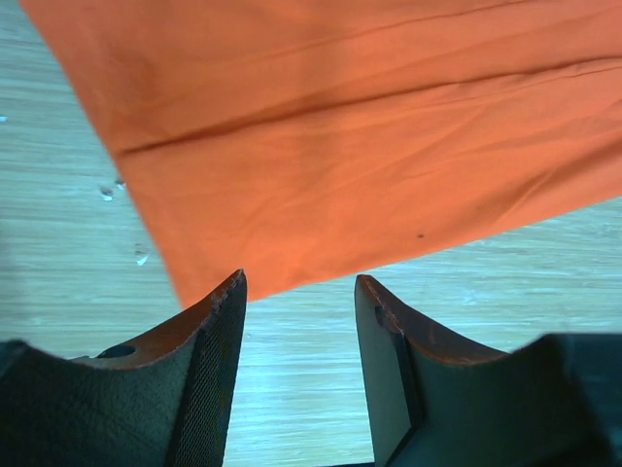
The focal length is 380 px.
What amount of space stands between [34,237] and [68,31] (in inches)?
4.60

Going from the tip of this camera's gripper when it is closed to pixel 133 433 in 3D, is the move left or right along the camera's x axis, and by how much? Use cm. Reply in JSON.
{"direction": "left", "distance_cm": 2.4}

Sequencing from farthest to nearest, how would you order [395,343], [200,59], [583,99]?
[583,99]
[200,59]
[395,343]

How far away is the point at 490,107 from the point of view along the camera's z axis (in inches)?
9.18

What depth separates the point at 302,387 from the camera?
0.31m

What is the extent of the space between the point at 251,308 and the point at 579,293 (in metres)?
0.27

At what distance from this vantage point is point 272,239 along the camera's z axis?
248mm

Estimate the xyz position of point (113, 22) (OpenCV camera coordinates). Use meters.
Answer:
(-0.097, -0.104, 0.184)

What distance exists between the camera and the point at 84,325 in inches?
9.92

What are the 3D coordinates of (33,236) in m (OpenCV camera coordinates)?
(-0.164, 0.001, 0.222)

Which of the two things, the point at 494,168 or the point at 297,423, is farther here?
the point at 297,423

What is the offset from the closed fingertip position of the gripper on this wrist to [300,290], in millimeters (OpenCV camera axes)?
(-4, 20, 119)

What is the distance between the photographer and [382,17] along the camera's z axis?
0.20m

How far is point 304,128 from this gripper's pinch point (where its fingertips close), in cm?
10.7

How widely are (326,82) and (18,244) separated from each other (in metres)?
0.20

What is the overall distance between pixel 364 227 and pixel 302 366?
12.4 centimetres

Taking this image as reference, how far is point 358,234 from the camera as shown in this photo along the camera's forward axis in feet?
0.84

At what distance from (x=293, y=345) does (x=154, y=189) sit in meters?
0.15

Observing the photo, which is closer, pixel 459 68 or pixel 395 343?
pixel 395 343

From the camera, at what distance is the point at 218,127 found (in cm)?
21.3

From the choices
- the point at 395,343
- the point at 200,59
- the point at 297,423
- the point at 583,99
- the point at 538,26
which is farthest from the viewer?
the point at 297,423

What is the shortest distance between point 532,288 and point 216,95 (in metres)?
0.27

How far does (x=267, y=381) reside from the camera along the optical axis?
0.30 m

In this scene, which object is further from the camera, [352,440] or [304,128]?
[352,440]

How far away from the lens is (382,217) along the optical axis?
0.832 ft

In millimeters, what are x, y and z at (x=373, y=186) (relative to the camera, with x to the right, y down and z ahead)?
(39, -31, 243)

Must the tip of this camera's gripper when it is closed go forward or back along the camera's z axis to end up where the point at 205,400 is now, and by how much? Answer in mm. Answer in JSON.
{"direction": "back", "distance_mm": 62}
